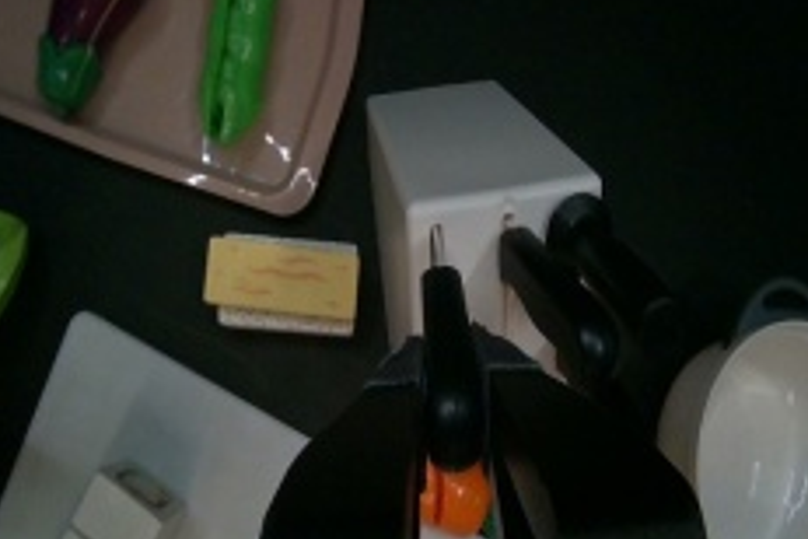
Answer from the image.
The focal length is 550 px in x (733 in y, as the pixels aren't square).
If this image were projected onto a see-through screen, is the pea pod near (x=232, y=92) on the right or left for viewers on the projector's side?
A) right
B) left
=> B) left
Reading the picture as a north-up map, is the pea pod further north than the yellow block near (x=243, y=274)?
A) yes
B) no
=> A) yes
Using the usual image convention with the origin at the top-left corner, which has a greater row index: the pea pod or the yellow block near (x=243, y=274)?
A) the yellow block
B) the pea pod
=> A) the yellow block
